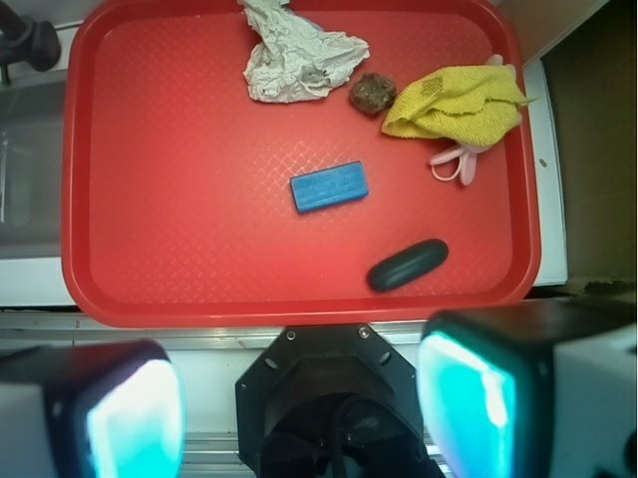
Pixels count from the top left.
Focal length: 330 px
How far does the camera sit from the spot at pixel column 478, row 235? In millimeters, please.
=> Around 296 millimeters
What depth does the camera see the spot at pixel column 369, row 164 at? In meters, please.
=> Around 0.297 meters
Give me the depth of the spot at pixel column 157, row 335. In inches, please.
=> Around 11.3 inches
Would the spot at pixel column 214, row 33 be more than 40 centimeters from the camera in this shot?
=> No
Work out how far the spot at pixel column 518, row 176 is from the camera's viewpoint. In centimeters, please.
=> Around 28.7 centimeters
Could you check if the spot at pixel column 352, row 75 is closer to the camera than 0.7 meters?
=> Yes
